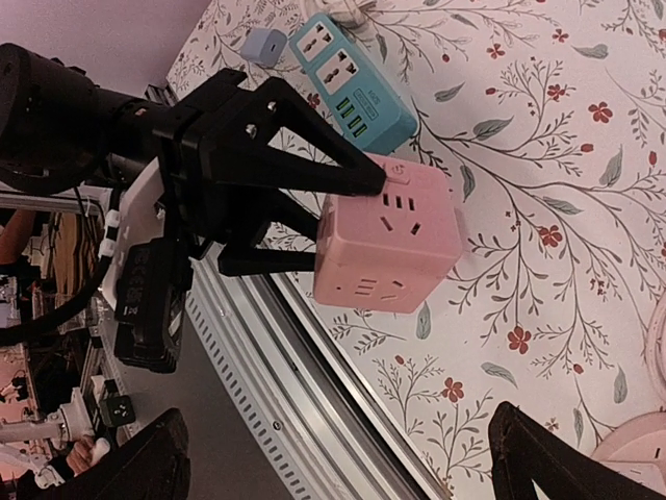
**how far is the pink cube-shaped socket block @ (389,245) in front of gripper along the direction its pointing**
2.7 inches

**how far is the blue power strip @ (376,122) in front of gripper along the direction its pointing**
8.1 inches

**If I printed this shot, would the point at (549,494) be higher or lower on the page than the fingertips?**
Lower

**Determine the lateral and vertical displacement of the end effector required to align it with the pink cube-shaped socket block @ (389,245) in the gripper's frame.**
Right 0.9 inches and up 1.1 inches

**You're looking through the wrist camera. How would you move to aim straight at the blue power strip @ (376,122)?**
Right 1.2 inches and up 2.6 inches

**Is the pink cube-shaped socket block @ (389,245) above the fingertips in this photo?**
Yes

